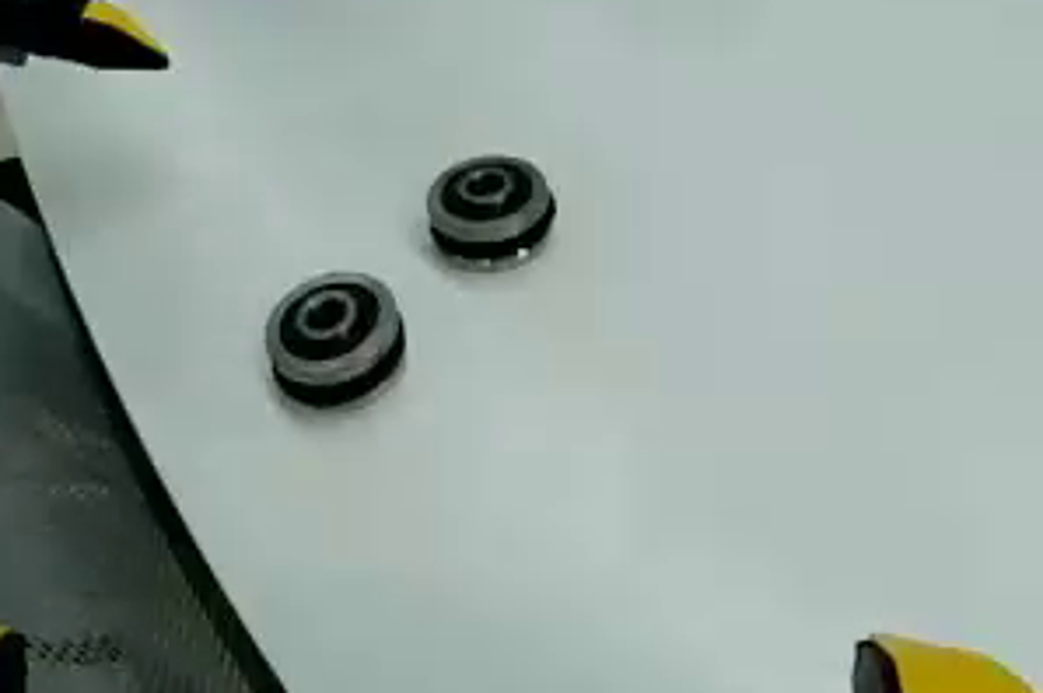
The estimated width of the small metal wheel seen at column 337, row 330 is 42 millimetres.
